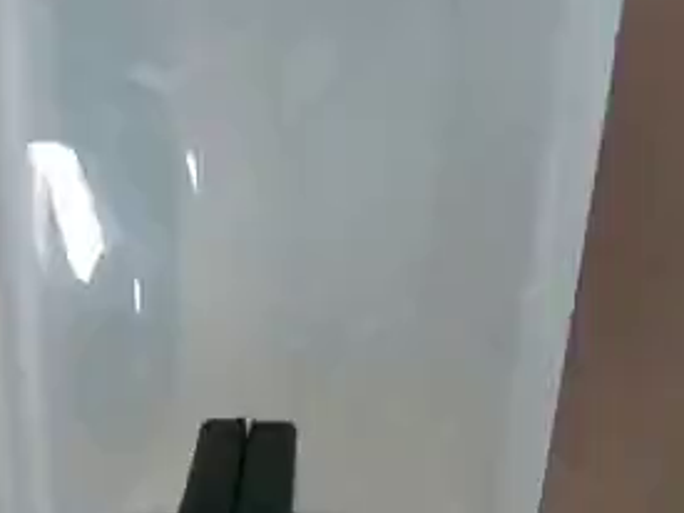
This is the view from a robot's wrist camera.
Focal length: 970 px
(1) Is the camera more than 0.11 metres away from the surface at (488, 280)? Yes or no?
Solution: Yes
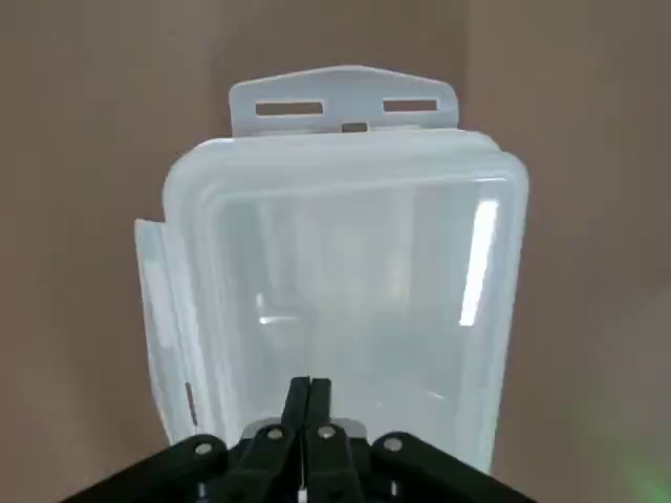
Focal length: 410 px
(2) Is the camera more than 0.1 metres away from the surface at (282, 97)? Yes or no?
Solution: Yes
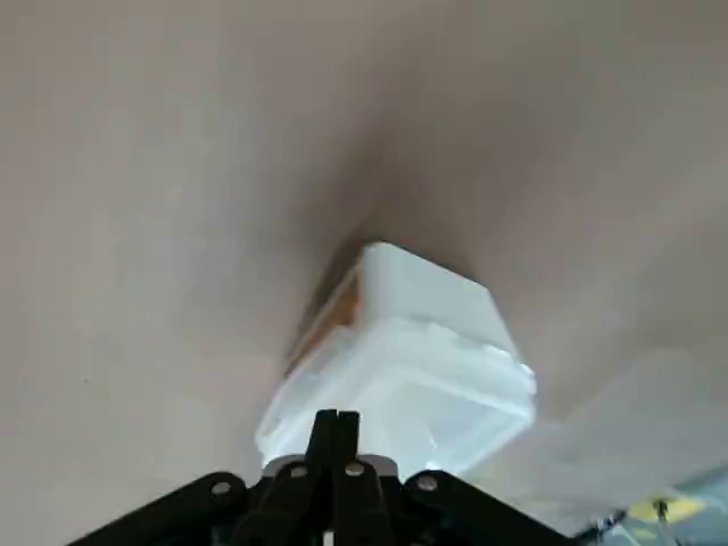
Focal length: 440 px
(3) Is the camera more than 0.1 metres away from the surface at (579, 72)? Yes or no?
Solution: Yes
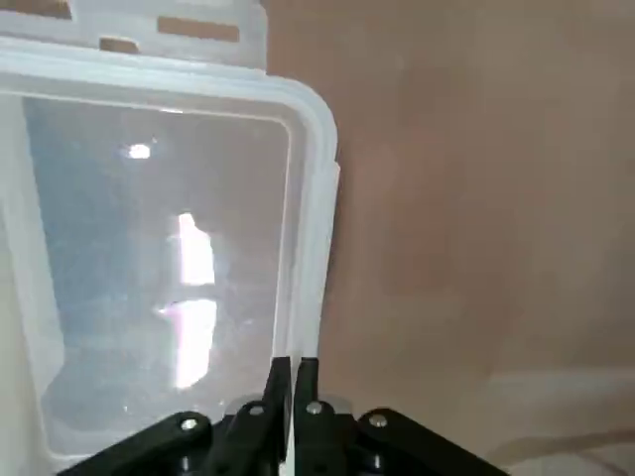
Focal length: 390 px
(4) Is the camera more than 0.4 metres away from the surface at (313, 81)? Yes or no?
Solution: No
